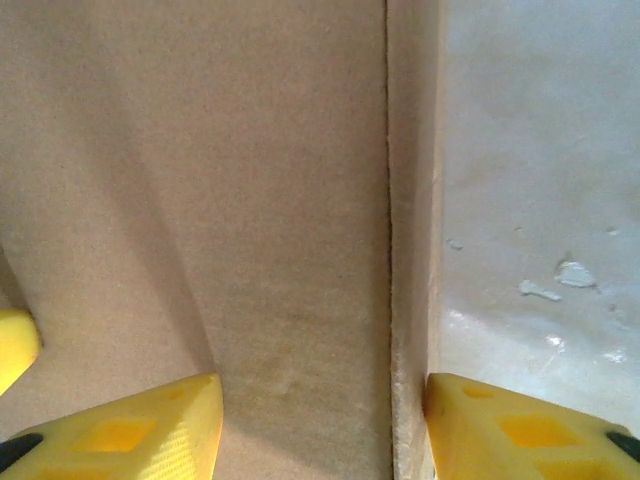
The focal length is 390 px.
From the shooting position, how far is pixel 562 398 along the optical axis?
113mm

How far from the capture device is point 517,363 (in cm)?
11.5

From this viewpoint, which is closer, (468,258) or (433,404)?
(433,404)

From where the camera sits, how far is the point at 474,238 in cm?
11.0

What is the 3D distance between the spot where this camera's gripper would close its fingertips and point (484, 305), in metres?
0.055

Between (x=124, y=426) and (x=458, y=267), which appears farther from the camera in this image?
(x=458, y=267)

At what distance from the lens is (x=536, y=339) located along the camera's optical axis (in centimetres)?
11.2

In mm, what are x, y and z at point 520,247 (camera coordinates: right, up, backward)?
(54, -1, -106)

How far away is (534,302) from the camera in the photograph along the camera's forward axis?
109mm

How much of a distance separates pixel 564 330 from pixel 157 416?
10.4 cm

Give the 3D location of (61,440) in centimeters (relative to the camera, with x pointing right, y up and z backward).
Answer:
(-4.1, -3.1, -6.2)

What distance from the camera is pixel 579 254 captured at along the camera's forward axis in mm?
102

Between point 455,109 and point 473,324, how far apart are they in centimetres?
6.2

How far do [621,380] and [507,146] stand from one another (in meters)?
0.071

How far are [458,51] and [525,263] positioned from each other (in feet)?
0.193

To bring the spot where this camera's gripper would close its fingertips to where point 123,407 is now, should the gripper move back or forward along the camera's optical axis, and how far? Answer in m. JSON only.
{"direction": "back", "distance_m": 0.020}

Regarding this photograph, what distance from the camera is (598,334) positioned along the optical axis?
0.345 feet

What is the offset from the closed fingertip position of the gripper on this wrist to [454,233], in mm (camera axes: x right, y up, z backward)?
(38, 38, -19)

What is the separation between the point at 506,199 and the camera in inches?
4.11

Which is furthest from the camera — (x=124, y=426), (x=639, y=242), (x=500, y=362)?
(x=500, y=362)

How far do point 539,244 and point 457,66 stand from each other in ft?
0.169

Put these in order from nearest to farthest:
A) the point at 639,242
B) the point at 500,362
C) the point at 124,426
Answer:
the point at 124,426 → the point at 639,242 → the point at 500,362

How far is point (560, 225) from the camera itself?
3.99 inches

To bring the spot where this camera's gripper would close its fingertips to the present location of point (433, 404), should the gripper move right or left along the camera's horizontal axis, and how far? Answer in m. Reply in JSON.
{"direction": "right", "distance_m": 0.025}

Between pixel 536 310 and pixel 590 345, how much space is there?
0.65 inches

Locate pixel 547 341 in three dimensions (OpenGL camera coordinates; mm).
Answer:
(64, -28, -111)
